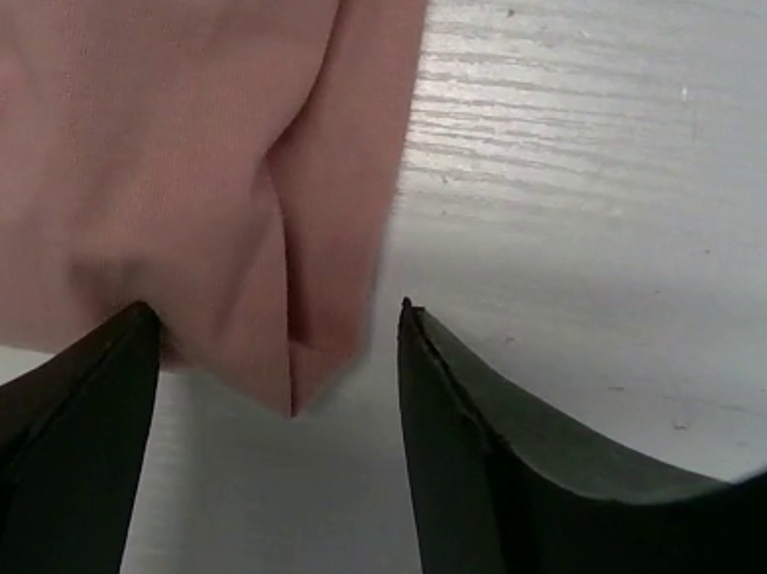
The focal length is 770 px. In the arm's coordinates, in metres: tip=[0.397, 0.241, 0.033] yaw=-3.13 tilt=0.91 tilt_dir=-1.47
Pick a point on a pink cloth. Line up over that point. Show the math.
Pink cloth: at (48, 36)
Where the gripper would land: (276, 325)
Error right in the image ≈ -0.037 m
Error up in the image ≈ 0.051 m
Image right, in the arm's axes = (cos(yaw), sin(yaw)) = (cos(-3.13), sin(-3.13)) = (-1.000, -0.012)
Image up, in the arm's axes = (-sin(yaw), cos(yaw)) = (0.012, -1.000)
Move = error right * image right + error up * image up = -0.037 * (-1.000, -0.012) + 0.051 * (0.012, -1.000) = (0.038, -0.051) m
New position = tip + move = (0.397, 0.241) + (0.038, -0.051) = (0.435, 0.190) m
Distance to move = sqrt(0.038^2 + (-0.051)^2) = 0.064 m
Lined up before the move (within 0.02 m)? 0.064 >= 0.02, so no
